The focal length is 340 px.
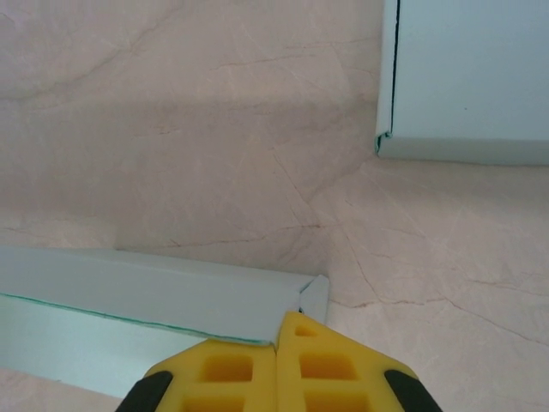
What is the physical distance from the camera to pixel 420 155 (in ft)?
0.618

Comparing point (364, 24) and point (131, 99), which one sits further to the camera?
point (131, 99)

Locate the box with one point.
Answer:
(147,287)

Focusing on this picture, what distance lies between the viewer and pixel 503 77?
0.499 feet

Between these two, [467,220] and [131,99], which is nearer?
[467,220]

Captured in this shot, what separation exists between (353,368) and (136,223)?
8.21 inches

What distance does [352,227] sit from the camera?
8.06 inches

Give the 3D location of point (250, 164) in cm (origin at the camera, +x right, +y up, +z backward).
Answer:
(-1.3, 2.8, -22.3)

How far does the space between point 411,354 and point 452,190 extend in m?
0.097

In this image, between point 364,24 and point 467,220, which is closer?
point 467,220

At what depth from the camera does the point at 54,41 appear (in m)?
0.268

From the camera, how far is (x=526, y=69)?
150 millimetres

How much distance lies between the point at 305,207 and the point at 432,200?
0.074 metres

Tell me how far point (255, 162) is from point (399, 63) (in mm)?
102

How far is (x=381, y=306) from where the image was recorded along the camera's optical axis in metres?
0.198

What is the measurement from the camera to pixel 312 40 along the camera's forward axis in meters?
0.218

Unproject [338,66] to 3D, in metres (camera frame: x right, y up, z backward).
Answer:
(0.043, 0.089, -0.213)

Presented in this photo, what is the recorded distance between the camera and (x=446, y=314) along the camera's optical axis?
19.0 cm
